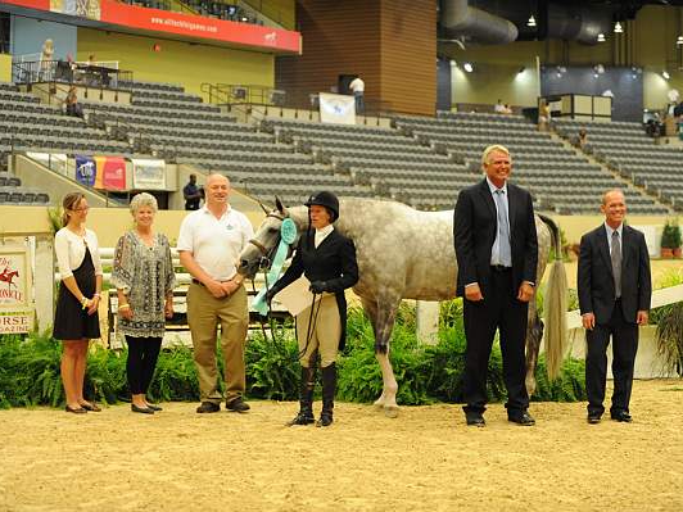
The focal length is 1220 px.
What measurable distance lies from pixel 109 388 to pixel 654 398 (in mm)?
4692

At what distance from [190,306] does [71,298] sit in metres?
0.93

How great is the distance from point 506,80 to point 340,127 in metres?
19.3

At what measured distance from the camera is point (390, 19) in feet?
144

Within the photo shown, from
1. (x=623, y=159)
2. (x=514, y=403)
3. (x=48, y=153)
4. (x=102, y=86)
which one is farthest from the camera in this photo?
(x=623, y=159)

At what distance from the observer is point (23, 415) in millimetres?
9487

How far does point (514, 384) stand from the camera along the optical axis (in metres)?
9.24

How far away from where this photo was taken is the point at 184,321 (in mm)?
11887

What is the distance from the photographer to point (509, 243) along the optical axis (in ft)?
30.0

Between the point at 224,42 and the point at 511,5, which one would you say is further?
the point at 511,5

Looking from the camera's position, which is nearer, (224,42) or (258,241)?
(258,241)

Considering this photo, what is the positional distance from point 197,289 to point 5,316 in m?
2.01

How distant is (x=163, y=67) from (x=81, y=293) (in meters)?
31.6

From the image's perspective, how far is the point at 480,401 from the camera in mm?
9088

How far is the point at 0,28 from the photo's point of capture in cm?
3610

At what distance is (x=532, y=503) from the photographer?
6.35 meters

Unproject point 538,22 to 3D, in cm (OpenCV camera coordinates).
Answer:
(843, -1000, 5224)

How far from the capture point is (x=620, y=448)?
26.5 feet

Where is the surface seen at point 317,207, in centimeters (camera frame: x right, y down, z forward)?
(-18, -36, 901)

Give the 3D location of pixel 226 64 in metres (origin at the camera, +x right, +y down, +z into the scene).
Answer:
(-3.96, -6.60, 42.09)

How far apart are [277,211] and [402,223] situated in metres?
1.08

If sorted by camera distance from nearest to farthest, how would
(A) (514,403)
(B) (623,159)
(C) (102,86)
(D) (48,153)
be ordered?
(A) (514,403)
(D) (48,153)
(C) (102,86)
(B) (623,159)
